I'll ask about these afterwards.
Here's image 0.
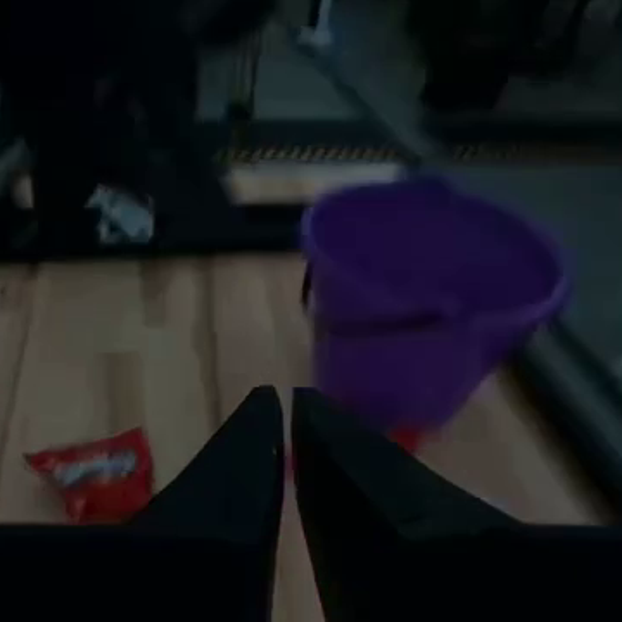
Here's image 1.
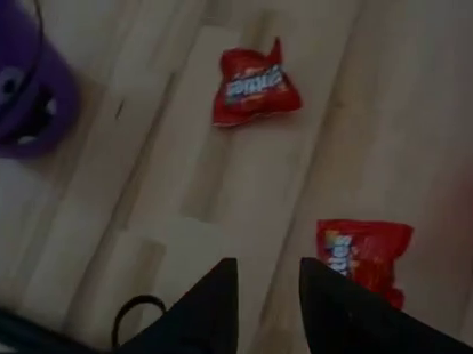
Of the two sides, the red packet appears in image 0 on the left.
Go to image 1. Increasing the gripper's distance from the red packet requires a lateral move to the left.
